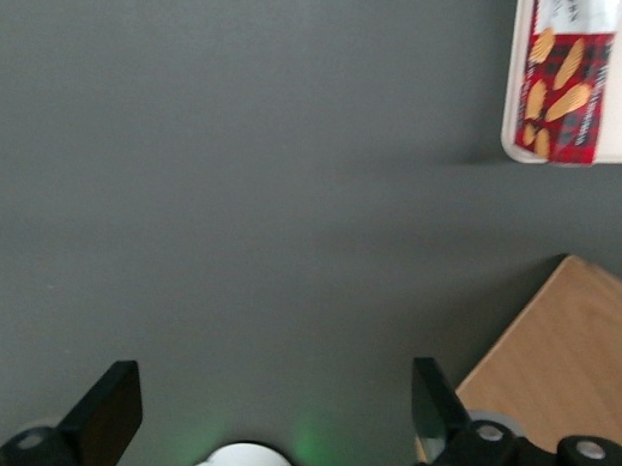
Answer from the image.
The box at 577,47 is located 42 cm from the end effector's fingertips.
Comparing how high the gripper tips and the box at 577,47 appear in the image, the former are lower.
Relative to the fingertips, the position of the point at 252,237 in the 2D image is higher.
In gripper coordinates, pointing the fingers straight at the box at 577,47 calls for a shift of 26 cm right and 16 cm up.
